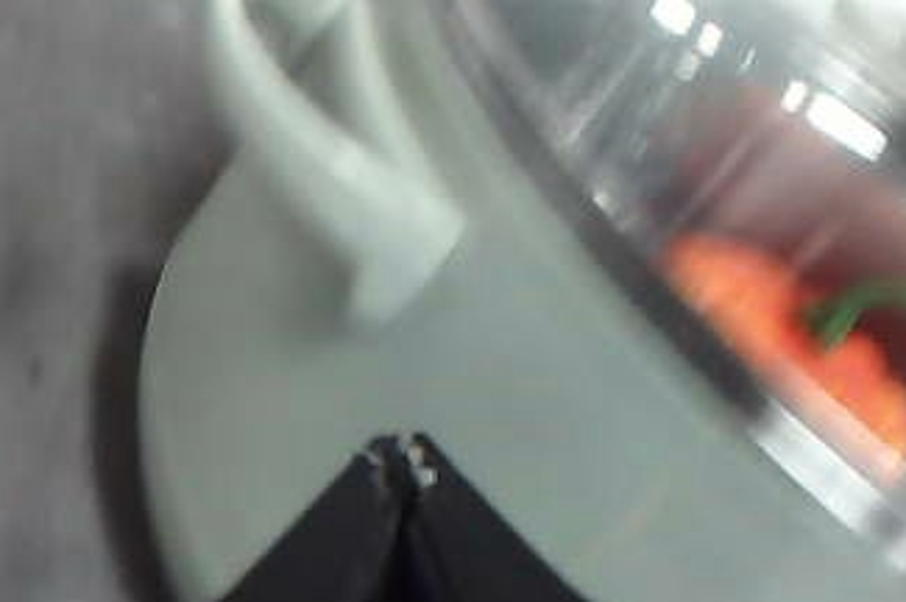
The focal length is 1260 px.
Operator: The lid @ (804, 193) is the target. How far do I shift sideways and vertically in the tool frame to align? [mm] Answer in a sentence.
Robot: It's 107mm to the right and 39mm down in the gripper's frame.
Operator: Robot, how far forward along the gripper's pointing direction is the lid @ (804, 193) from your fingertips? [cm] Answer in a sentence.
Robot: Along the tool axis, the lid @ (804, 193) sits beyond the tool tip by 20.3cm.
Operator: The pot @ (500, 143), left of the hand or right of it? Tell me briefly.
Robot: The pot @ (500, 143) is positioned to the gripper's right.
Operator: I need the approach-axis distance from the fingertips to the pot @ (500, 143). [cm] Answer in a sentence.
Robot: Along where the gripper points, the separation between its tips and the pot @ (500, 143) is 7.7cm.
